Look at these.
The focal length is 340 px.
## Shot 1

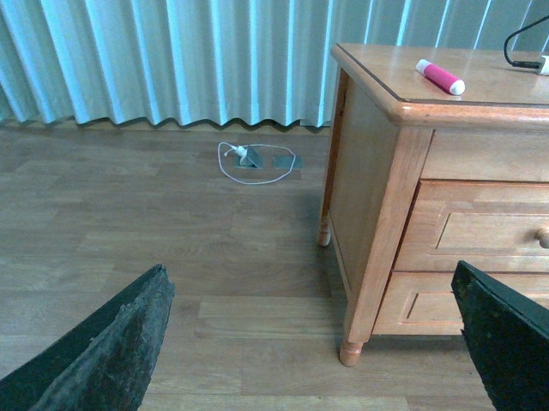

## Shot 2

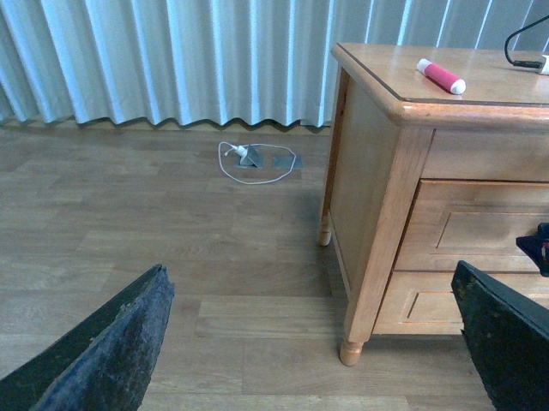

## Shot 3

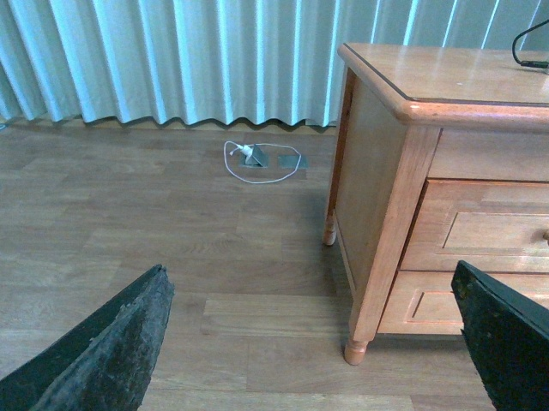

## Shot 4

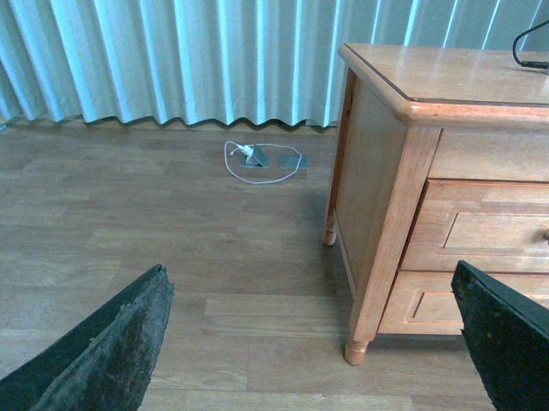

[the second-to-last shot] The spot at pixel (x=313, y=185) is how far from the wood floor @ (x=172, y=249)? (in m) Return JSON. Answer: {"answer_m": 0.54}
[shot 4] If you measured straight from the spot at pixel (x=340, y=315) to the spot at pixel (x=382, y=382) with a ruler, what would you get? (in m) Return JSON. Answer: {"answer_m": 0.16}
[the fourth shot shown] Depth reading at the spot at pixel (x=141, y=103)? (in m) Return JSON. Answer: {"answer_m": 1.53}
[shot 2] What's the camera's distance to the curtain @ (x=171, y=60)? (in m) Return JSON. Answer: {"answer_m": 1.40}
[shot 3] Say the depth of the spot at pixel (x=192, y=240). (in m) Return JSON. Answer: {"answer_m": 0.94}
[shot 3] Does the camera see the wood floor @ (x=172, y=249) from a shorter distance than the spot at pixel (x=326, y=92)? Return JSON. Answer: {"answer": true}
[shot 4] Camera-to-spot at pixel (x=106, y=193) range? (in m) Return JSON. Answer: {"answer_m": 1.10}
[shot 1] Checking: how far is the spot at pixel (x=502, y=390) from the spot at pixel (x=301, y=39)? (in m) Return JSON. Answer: {"answer_m": 1.49}
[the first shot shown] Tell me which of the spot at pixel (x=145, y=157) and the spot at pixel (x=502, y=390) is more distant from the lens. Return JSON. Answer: {"answer": "spot at pixel (x=145, y=157)"}
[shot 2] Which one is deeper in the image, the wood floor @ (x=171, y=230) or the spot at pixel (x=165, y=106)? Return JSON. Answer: {"answer": "spot at pixel (x=165, y=106)"}
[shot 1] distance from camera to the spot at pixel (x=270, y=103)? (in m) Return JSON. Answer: {"answer_m": 1.53}
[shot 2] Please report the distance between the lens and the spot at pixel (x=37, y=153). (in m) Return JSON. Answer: {"answer_m": 1.31}
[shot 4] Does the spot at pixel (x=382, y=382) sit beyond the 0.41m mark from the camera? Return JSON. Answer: {"answer": true}
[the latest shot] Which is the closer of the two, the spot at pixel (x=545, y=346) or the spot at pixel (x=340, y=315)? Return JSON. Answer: {"answer": "spot at pixel (x=545, y=346)"}
